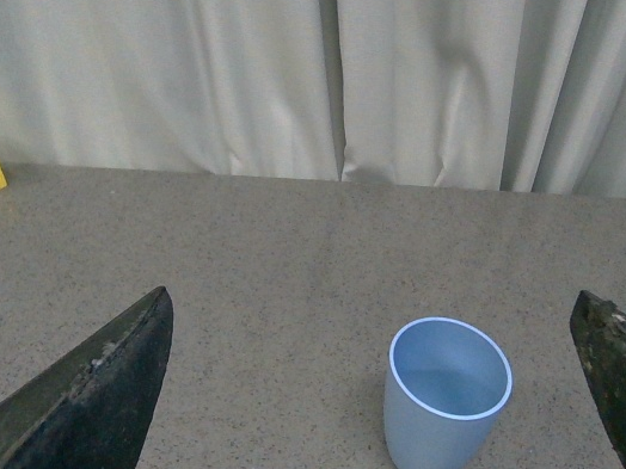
Operator: Which way to the cup from the tool tip, left or right? Format: JSON
Robot: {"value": "right"}
Operator: Tell me whether the jaws would still fall short of the cup once pushed 5 inches along their axis. Format: JSON
Robot: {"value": true}
Operator: gripper cam: up or down to line up with the cup? Format: JSON
Robot: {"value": "down"}
